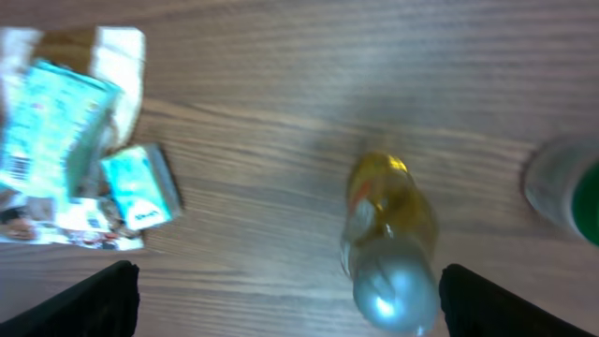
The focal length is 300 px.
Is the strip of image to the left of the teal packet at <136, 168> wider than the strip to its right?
No.

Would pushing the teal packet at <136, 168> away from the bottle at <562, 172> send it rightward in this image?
No.

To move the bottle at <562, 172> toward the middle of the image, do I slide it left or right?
Left.

